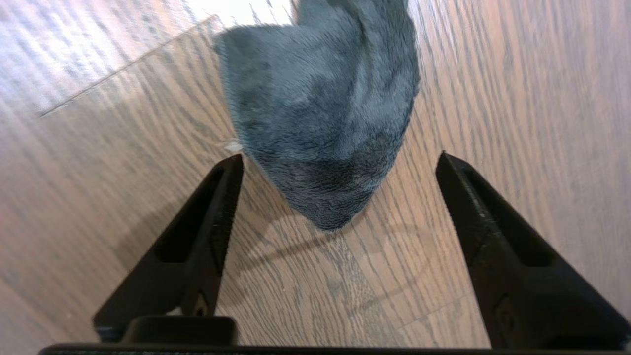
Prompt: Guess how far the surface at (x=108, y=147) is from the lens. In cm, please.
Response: 20.9 cm

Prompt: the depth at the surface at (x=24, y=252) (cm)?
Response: 22.4 cm

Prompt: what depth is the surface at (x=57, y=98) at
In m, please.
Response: 0.196 m

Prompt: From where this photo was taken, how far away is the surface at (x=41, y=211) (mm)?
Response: 216 mm

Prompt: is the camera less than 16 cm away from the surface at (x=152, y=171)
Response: no

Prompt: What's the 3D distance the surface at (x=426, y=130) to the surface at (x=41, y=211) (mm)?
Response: 278 mm

